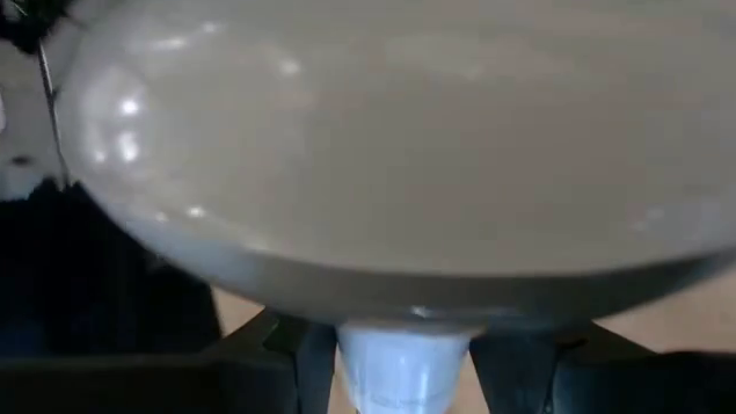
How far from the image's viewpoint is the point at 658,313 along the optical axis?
0.230m

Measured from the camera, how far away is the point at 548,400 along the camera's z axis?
63mm

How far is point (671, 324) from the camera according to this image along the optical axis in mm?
227

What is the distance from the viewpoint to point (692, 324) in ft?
0.727

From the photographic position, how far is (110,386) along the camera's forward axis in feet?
0.113

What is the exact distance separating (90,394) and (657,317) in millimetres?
287

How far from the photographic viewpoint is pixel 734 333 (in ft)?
0.697

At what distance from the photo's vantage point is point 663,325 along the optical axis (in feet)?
0.750

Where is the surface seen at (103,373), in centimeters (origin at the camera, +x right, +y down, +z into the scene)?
(-2.4, 1.5, 3.4)

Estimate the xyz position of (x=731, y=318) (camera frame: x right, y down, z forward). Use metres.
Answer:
(0.207, 0.063, 0.213)

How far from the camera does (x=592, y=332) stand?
0.062 m

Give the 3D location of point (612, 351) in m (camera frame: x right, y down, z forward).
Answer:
(0.036, 0.022, 0.055)

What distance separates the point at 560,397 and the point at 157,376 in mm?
59

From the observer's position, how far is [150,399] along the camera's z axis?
0.115 feet
